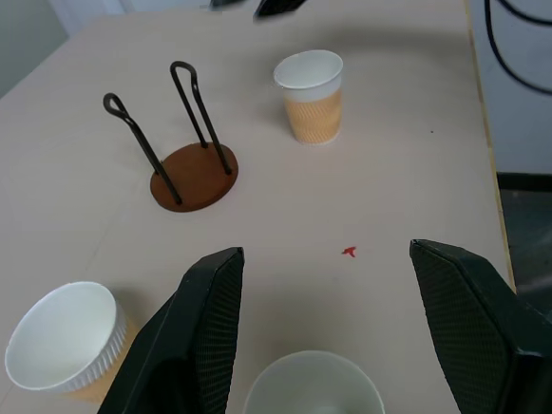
how far between the spot at (16, 345) and the spot at (428, 128)
I need it in centimeters.
Answer:
39.2 cm
how far between the spot at (315, 175) and the spot at (150, 211)
I need it in centimeters.
Answer:
17.5 cm
how far between the spot at (448, 104) and the spot at (360, 179)
I need it in centimeters.
Answer:
14.3 cm
